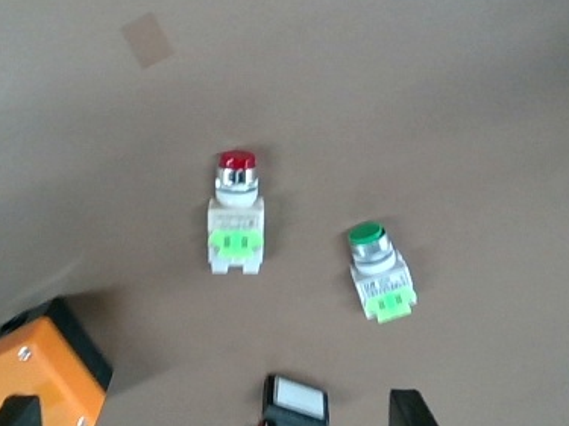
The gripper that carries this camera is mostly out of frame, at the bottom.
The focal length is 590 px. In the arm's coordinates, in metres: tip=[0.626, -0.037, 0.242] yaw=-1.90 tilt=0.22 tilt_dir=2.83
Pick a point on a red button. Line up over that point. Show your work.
Red button: at (237, 214)
Spot straight below the gripper: (238, 175)
Gap right in the image: about -0.001 m
Gap up in the image: about -0.027 m
Image right, in the arm's axes = (cos(yaw), sin(yaw)) = (cos(-1.90), sin(-1.90)) = (-0.323, -0.946)
Image up, in the arm's axes = (-sin(yaw), cos(yaw)) = (0.946, -0.323)
Move = gap right * image right + gap up * image up = -0.001 * (-0.323, -0.946) + (-0.027) * (0.946, -0.323) = (-0.025, 0.010) m
Target = tip + move = (0.626, -0.037) + (-0.025, 0.010) = (0.601, -0.027) m
Length of the move = sqrt((-0.025)^2 + 0.010^2) = 0.027 m
Lined up before the move (within 0.02 m)? 0.027 >= 0.02, so no
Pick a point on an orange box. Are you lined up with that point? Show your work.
Orange box: at (29, 376)
Spot straight below the gripper: (238, 175)
Gap right in the image: about -0.136 m
Gap up in the image: about -0.121 m
Image right, in the arm's axes = (cos(yaw), sin(yaw)) = (cos(-1.90), sin(-1.90)) = (-0.323, -0.946)
Image up, in the arm's axes = (-sin(yaw), cos(yaw)) = (0.946, -0.323)
Move = gap right * image right + gap up * image up = -0.136 * (-0.323, -0.946) + (-0.121) * (0.946, -0.323) = (-0.071, 0.168) m
Target = tip + move = (0.626, -0.037) + (-0.071, 0.168) = (0.555, 0.131) m
Length of the move = sqrt((-0.071)^2 + 0.168^2) = 0.182 m
Lined up (within 0.02 m)? 0.182 >= 0.02, so no
